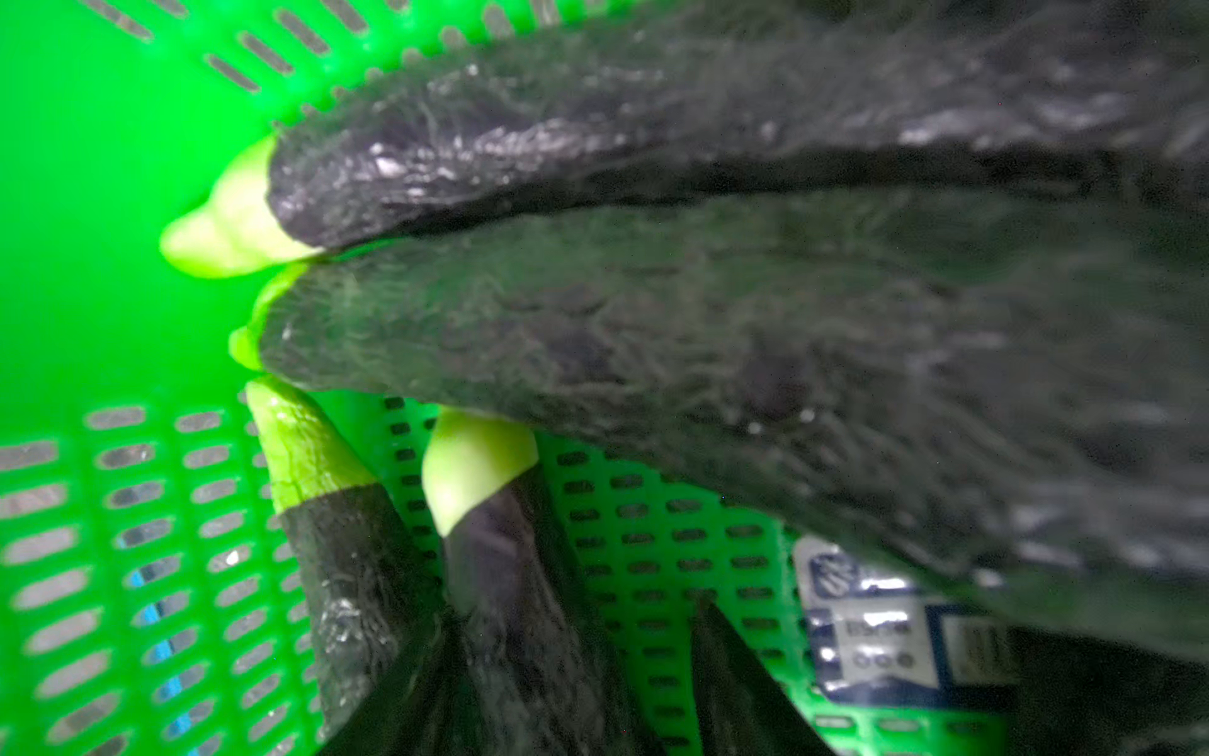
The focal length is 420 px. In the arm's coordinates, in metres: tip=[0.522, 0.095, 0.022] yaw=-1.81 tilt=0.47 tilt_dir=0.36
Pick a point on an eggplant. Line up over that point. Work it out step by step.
Eggplant: pixel (703, 98)
Where the gripper would land: (590, 608)
Error right in the image ≈ 0.023 m
Error up in the image ≈ 0.087 m
Image right, in the arm's axes = (cos(yaw), sin(yaw)) = (cos(-1.81), sin(-1.81)) = (-0.237, -0.972)
Image up, in the arm's axes = (-sin(yaw), cos(yaw)) = (0.972, -0.237)
Move = error right × image right + error up × image up = 0.023 × (-0.237, -0.972) + 0.087 × (0.972, -0.237) = (0.079, -0.043) m
Target = tip + move = (0.522, 0.095) + (0.079, -0.043) = (0.601, 0.052) m
Distance to move = √(0.079² + (-0.043)²) = 0.090 m
Lined up before moving (within 0.02 m)? 0.090 ≥ 0.02, so no
